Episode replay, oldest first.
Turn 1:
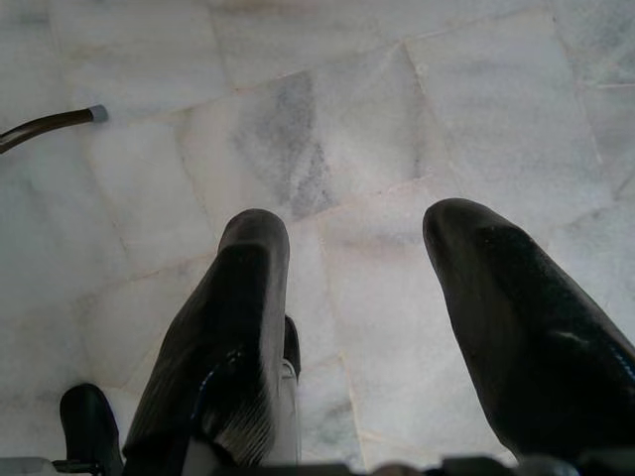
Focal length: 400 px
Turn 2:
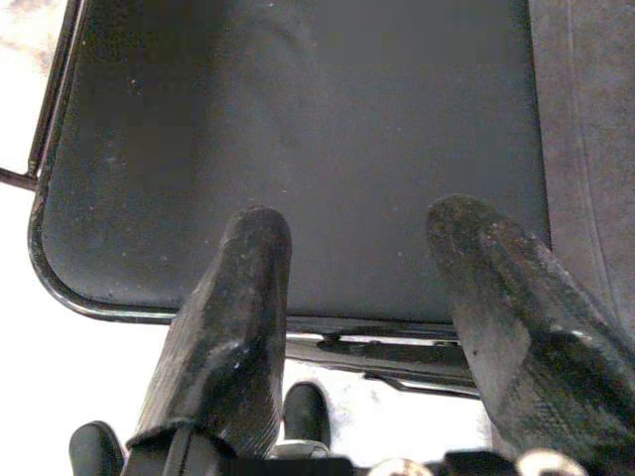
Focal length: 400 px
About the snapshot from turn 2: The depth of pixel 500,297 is 6.7 centimetres.
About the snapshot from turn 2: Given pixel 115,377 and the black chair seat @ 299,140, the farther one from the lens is pixel 115,377.
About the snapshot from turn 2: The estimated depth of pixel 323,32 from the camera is 34.0 centimetres.
